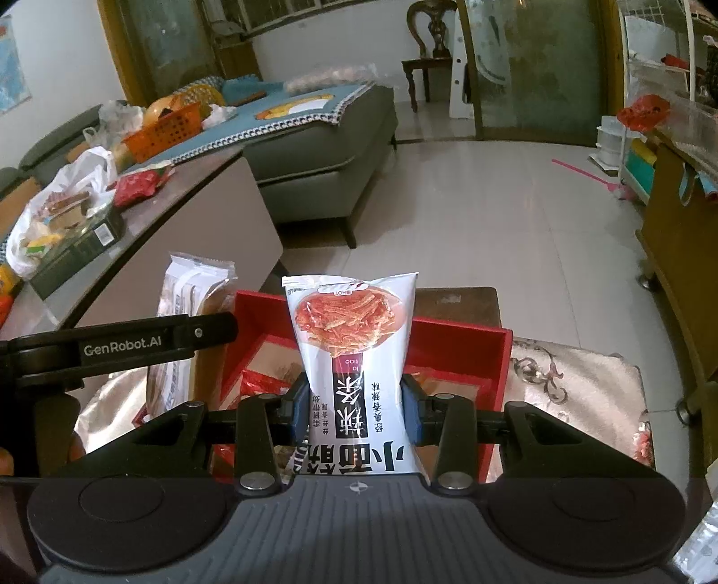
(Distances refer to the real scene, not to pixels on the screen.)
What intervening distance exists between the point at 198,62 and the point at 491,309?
2.258 meters

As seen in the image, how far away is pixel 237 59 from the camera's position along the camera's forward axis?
2.215m

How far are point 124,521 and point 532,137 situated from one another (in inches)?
72.19

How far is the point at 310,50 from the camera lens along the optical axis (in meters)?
2.334

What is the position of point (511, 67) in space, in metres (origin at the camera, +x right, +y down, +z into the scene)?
(0.742, -1.147, 1.191)

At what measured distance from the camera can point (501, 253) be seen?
2.704 feet

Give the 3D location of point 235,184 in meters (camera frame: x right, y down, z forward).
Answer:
(-0.254, -0.248, 0.626)

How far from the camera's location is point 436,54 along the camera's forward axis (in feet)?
6.710

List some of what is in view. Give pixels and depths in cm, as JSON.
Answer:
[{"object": "spicy snack bag", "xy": [354, 354], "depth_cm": 13.0}, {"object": "red box", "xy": [453, 346], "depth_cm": 27.1}]

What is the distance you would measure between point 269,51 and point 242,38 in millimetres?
311

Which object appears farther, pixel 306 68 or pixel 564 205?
pixel 306 68

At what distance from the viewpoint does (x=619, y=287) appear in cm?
63.6

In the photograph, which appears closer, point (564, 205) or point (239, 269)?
point (239, 269)

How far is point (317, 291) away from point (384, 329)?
3.5 cm

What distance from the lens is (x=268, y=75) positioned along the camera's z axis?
101.77 inches

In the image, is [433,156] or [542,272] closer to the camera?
[542,272]

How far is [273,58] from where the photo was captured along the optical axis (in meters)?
2.451

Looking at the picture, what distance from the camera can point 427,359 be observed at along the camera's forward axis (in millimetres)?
295
